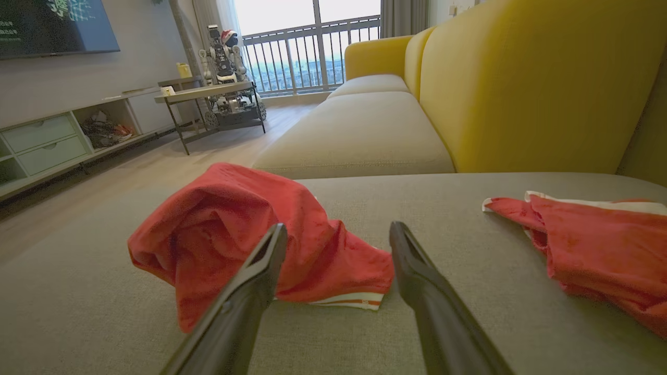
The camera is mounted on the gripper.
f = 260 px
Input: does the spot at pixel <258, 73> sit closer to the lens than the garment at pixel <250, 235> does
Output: No.
